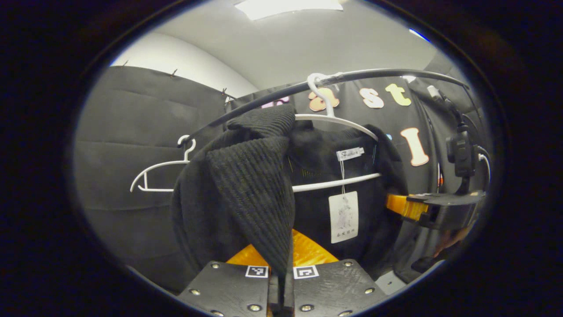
1. Find the black ribbed knit garment and give the pixel.
246,184
2. Find out if pixel 332,182 is farther than 300 millimeters from the camera
no
3. Locate a black rail and estimate the distance from the camera (mm).
378,74, 165 millimeters
4. Give the pixel coordinates of a paper tag.
343,216
5. Say the depth of pixel 254,197. Report lengths in mm. Reply in plain English.
72 millimeters or so.
